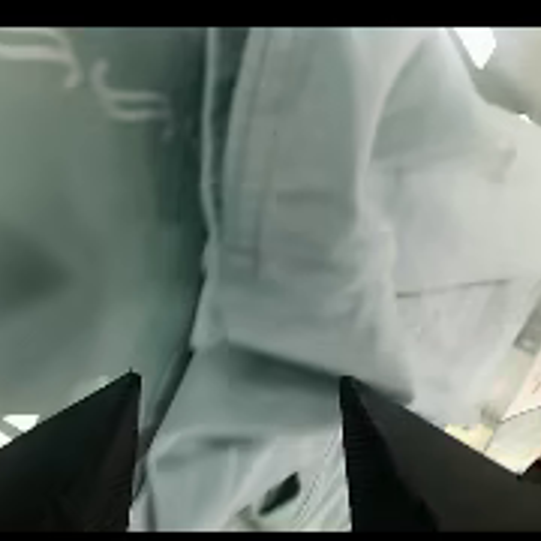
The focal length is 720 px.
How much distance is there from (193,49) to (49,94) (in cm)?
4.0

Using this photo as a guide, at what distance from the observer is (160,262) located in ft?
0.642

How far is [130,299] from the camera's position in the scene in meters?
0.192

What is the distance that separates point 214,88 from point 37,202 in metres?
0.054

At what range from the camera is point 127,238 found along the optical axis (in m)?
0.181

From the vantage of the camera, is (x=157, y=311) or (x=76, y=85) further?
(x=157, y=311)

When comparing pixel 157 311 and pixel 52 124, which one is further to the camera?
pixel 157 311

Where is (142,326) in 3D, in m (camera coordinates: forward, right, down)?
(0.200, -0.036, 0.016)

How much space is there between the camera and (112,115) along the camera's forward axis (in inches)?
6.29

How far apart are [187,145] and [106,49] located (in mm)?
38

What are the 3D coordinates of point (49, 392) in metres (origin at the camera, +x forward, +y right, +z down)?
(0.180, -0.056, 0.031)

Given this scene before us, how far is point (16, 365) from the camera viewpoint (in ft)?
0.545

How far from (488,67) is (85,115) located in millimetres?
220

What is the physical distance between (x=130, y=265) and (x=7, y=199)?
0.047 m

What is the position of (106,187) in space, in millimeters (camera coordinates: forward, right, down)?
(168, -38, -19)

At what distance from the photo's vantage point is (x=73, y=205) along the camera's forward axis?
16.1 centimetres

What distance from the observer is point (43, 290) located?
0.165 m

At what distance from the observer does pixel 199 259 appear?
20.9 centimetres

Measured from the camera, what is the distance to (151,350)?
20.8 centimetres

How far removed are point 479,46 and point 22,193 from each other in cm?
22.0

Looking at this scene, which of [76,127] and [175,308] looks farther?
[175,308]
